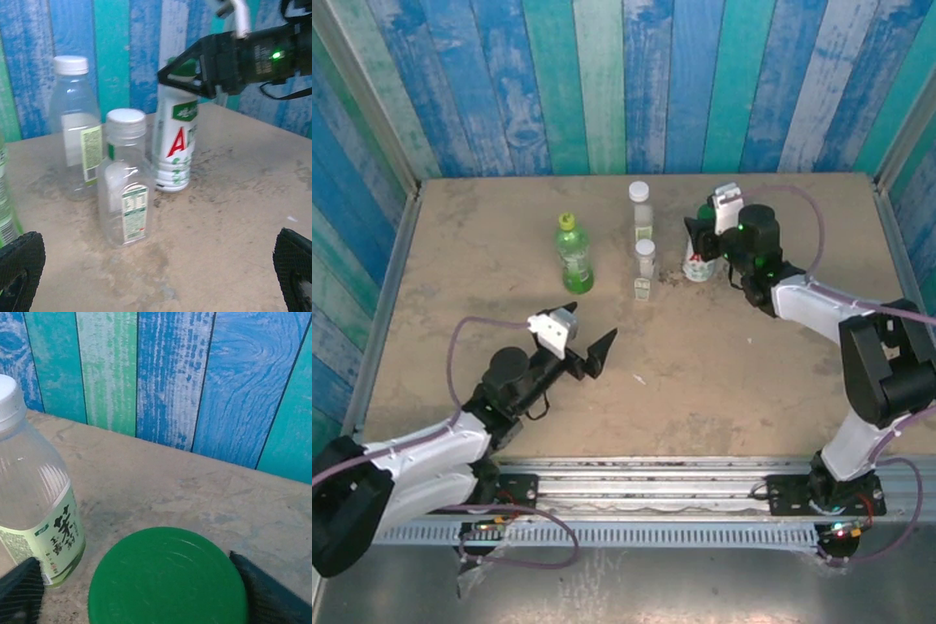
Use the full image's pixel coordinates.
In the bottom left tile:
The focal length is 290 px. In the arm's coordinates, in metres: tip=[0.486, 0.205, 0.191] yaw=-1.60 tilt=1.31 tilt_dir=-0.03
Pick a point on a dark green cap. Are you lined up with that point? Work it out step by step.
Dark green cap: at (168, 588)
Going straight down, the gripper lands at: (134, 570)
Error right in the image ~ 0.008 m
Error up in the image ~ -0.015 m
Image right, in the arm's axes = (cos(yaw), sin(yaw)) = (cos(-1.60), sin(-1.60)) = (-0.029, -1.000)
Image up, in the arm's axes = (-sin(yaw), cos(yaw)) = (1.000, -0.029)
Move = error right * image right + error up * image up = 0.008 * (-0.029, -1.000) + (-0.015) * (1.000, -0.029) = (-0.015, -0.008) m
New position = tip + move = (0.486, 0.205) + (-0.015, -0.008) = (0.471, 0.197) m
Length of the move = sqrt((-0.015)**2 + (-0.008)**2) = 0.017 m
Lined up (within 0.02 m)? 0.017 < 0.02, so yes
